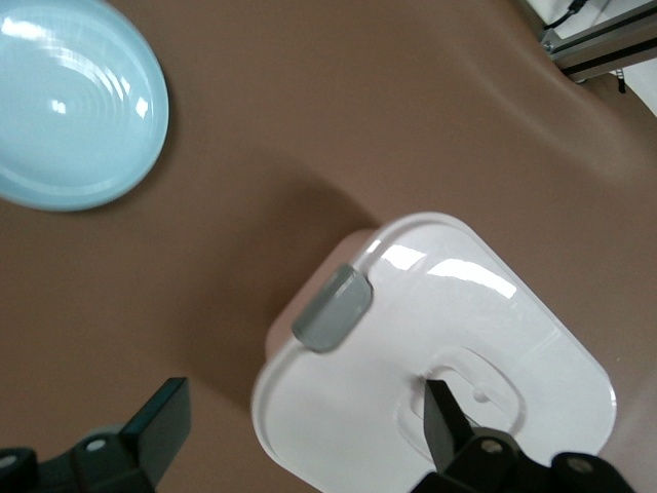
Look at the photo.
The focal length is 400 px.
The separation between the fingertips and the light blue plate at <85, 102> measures 34.6 centimeters.
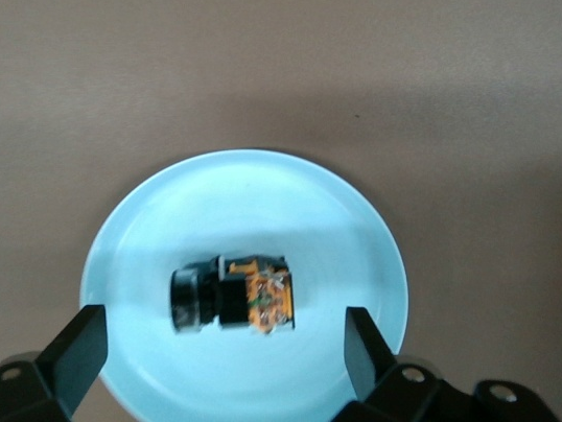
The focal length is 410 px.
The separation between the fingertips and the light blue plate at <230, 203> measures 8.5 centimeters.
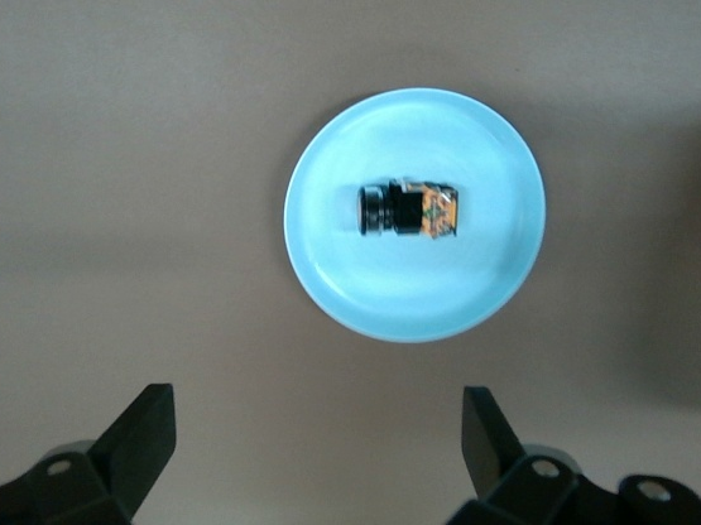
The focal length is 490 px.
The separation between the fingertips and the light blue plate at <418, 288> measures 22.3 centimeters.
